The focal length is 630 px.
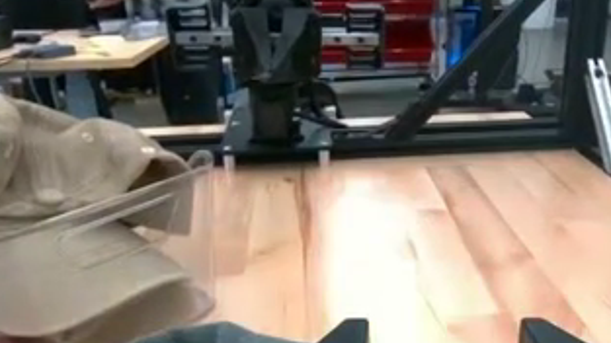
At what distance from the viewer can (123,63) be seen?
2194 millimetres

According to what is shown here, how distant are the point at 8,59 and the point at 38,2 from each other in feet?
4.971

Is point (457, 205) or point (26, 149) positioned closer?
point (26, 149)

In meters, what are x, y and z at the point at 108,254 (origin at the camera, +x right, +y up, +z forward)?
(-0.118, -0.052, 0.399)

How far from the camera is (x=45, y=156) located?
44.4cm

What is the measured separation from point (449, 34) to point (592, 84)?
14.794 feet

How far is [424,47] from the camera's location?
206.75 inches

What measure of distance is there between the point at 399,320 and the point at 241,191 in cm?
30.1

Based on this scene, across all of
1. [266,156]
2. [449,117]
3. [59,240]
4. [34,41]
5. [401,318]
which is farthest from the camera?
[34,41]

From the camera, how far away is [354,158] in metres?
0.771

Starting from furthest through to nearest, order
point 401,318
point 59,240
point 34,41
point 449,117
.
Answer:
point 34,41 > point 449,117 > point 401,318 > point 59,240

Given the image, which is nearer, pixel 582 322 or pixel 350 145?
pixel 582 322

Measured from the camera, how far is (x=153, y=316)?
1.376ft

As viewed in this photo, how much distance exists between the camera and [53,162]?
443 millimetres

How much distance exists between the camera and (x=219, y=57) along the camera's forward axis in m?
0.599

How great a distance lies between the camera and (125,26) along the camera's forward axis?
2628 mm

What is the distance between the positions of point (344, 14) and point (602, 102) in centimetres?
34.2

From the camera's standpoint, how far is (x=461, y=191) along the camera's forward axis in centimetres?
65.5

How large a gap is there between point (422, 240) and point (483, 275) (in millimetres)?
78

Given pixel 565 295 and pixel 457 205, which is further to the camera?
pixel 457 205

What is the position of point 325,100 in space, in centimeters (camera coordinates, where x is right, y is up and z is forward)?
(3.1, 9.9, 91.7)

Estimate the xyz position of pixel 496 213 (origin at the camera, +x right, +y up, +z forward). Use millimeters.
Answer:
(185, -40, 594)

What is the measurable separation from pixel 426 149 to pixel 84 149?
0.447 meters
